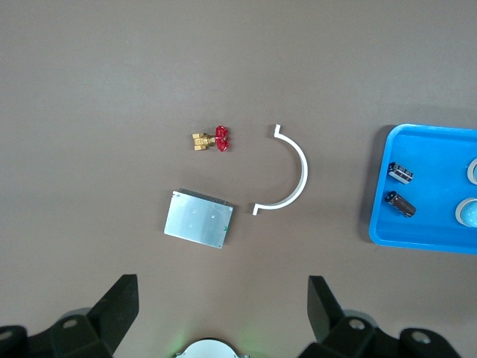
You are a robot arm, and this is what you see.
What's the 3D distance the tray at 437,153 to the perforated metal box at 199,216?

Estimated: 52.7 cm.

width of the perforated metal box at 199,216?

It measures about 12.8 cm.

Compute the depth of the tray at 437,153 in camera coordinates.

61.3 cm or so.

